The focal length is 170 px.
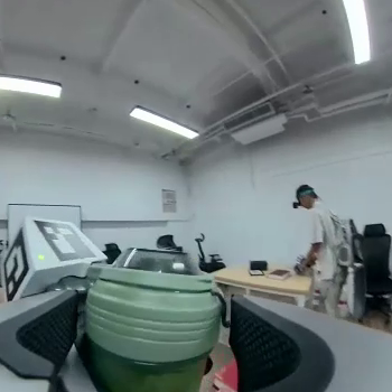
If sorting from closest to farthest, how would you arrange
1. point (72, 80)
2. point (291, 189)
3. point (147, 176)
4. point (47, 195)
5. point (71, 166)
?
point (72, 80) → point (47, 195) → point (71, 166) → point (291, 189) → point (147, 176)

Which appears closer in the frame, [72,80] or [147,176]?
[72,80]

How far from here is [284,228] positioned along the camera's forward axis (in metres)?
3.09

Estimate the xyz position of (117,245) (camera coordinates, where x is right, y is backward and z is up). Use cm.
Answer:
(-154.8, -300.8, -99.5)

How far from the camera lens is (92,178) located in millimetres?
2845

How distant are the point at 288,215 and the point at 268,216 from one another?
38.2 cm

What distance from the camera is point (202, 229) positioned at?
4.33 meters

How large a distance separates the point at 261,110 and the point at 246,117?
0.869ft

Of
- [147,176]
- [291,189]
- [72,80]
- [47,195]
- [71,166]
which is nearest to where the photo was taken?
[72,80]

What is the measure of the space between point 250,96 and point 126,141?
257.6 centimetres

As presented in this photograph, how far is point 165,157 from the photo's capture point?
165.55 inches

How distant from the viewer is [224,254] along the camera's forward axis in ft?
12.59

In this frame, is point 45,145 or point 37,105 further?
point 45,145

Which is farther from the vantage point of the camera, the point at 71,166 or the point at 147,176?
the point at 147,176

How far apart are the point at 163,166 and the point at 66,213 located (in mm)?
2621

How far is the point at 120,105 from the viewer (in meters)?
2.61

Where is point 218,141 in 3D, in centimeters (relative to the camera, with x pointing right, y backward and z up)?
(58.2, -418.1, 131.8)

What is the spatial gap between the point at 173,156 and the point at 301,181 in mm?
2794

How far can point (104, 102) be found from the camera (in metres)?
2.42

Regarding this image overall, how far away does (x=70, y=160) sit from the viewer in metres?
2.56

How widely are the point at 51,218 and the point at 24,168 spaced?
1040mm

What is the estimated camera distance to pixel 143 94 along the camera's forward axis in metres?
2.53

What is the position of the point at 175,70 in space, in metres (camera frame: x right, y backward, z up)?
(-0.209, -2.225, 1.858)
